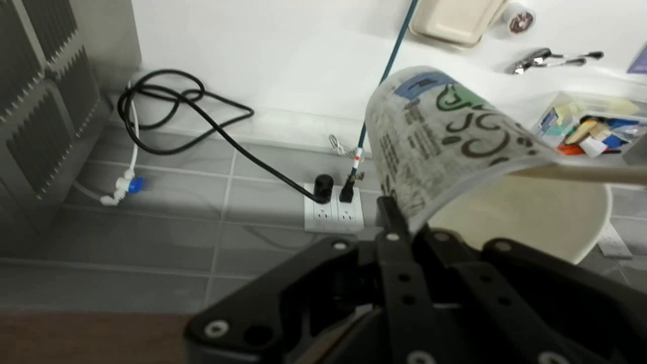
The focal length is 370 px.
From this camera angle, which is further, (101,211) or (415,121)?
(101,211)

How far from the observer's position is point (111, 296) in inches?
21.01

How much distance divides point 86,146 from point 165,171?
0.151 metres

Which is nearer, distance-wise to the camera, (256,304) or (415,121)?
(256,304)

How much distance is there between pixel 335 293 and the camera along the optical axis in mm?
122

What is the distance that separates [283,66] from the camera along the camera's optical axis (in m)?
0.774

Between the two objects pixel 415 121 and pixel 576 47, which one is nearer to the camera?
pixel 415 121

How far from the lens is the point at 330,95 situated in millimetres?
833

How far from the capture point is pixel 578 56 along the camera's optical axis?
2.544ft

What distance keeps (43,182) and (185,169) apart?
10.28 inches

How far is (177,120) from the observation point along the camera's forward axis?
76.8 centimetres

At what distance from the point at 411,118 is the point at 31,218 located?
486 millimetres

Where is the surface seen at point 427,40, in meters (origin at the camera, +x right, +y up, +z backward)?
(0.203, 0.286, -0.740)

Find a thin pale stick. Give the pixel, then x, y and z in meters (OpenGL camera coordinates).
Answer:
[582,172], at (0.096, 0.004, -0.139)

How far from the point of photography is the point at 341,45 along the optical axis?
0.742 metres

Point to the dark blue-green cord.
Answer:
(399, 38)

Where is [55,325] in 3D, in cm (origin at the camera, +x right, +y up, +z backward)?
(-14.9, -7.9, -20.4)

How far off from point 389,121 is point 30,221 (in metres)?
0.471

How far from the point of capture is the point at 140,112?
73.4cm
